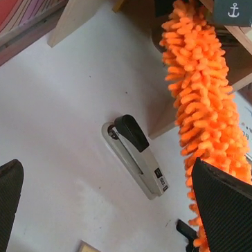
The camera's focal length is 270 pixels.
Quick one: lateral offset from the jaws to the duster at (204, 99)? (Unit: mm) The lateral move that lines the hand up with the duster at (204, 99) is 101 millimetres to the right.
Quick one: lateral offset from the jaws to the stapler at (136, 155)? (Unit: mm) The lateral move that lines the hand up with the stapler at (136, 155) is 45 millimetres to the right.
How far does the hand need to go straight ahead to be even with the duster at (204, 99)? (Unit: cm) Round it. For the fingertips to be even with the duster at (204, 99), the arm must advance 13 centimetres.
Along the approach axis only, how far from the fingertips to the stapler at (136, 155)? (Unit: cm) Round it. The approach-axis offset between the TCP and the stapler at (136, 155) is 17 centimetres.
